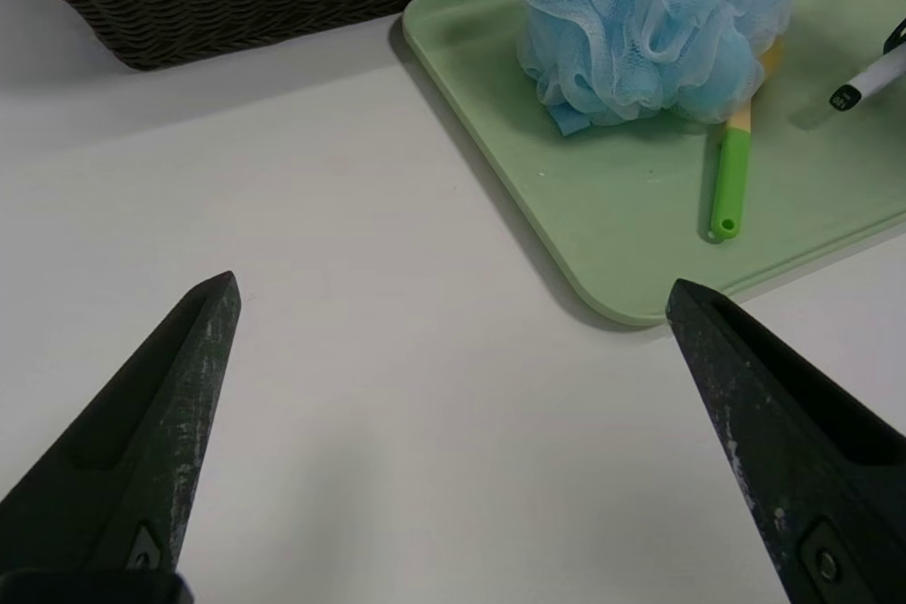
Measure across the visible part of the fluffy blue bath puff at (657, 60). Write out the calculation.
Actual size ≈ 12.2 cm
Edges: (520, 60), (757, 60)
Apparent size = 757 - 520 = 237 px
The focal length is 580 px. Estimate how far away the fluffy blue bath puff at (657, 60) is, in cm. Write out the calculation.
Distance from the camera = focal length · actual size / apparent size = 580 · 12.2 / 237 = 29.9 cm
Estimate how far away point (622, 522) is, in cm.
22.9
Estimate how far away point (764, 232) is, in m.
0.304
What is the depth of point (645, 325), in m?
0.274
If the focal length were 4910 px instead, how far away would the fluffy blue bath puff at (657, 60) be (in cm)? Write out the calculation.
Distance from the camera = focal length · actual size / apparent size = 4910 · 12.2 / 237 = 252.8 cm
